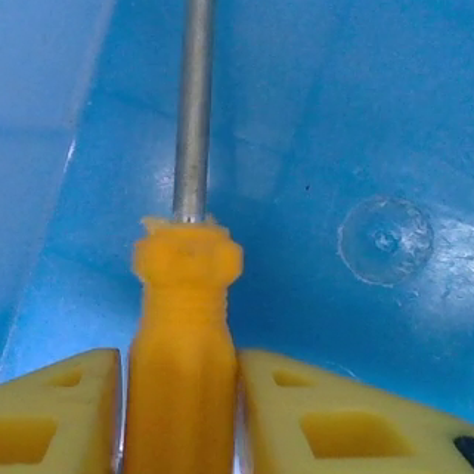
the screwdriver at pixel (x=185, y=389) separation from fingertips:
1.6cm
